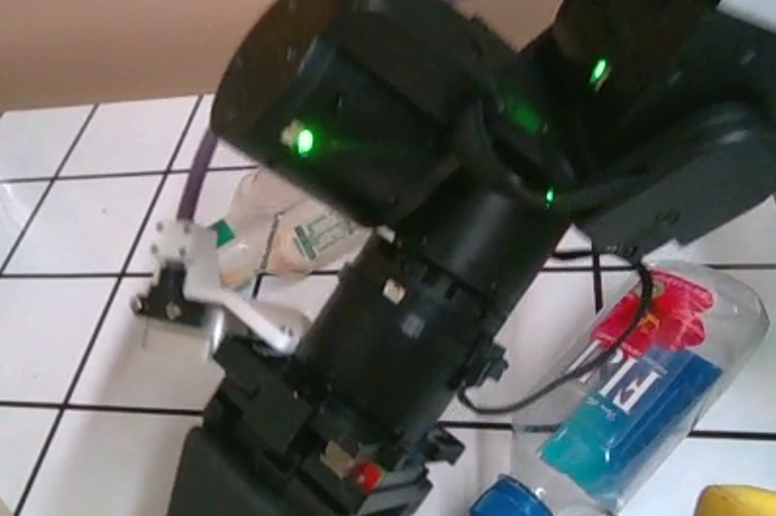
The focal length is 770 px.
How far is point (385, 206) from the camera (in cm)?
23.4
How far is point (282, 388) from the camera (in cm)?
23.8
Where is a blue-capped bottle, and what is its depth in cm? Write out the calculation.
Location: (623, 414)
Edges: (578, 380), (664, 458)
Apparent size = sqrt((664 - 578)**2 + (458 - 380)**2) = 116 px
Real size ~ 4.8 cm
Distance from the camera = focal length * real size / apparent size = 770 * 4.8 / 116 = 31.9 cm
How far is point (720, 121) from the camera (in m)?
0.196
